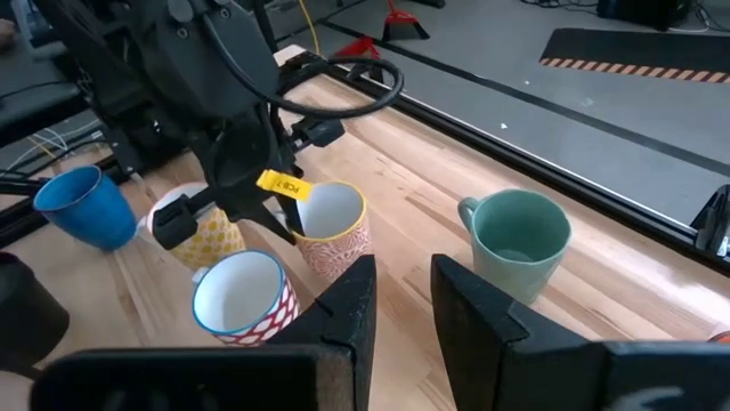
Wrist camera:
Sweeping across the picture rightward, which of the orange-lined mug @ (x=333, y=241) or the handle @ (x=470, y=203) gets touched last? the handle
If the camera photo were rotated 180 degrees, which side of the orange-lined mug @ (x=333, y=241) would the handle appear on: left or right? left
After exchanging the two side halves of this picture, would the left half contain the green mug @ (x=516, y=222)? yes
